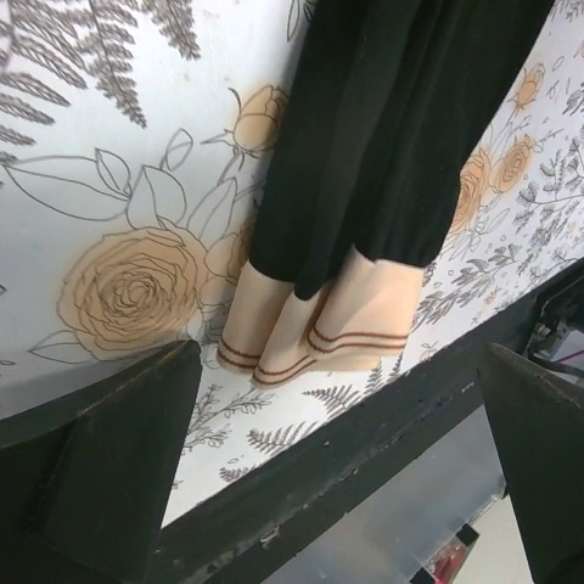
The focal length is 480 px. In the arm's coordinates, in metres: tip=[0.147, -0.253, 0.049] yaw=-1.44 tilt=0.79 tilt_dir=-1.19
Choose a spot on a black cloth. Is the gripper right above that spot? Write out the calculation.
Black cloth: pixel (404, 82)
Going straight down, the gripper lands at: (317, 338)
Offset right in the image ≈ 0.041 m
Offset up in the image ≈ 0.070 m
Image right, in the arm's axes = (cos(yaw), sin(yaw)) = (cos(-1.44), sin(-1.44)) = (0.130, -0.991)
Image up, in the arm's axes = (-sin(yaw), cos(yaw)) = (0.991, 0.130)
Move = offset right × image right + offset up × image up = 0.041 × (0.130, -0.991) + 0.070 × (0.991, 0.130) = (0.075, -0.032) m
Target = tip + move = (0.147, -0.253) + (0.075, -0.032) = (0.222, -0.285) m
Length of the move = √(0.075² + (-0.032)²) = 0.082 m
Lined up (within 0.02 m)? 0.082 ≥ 0.02, so no
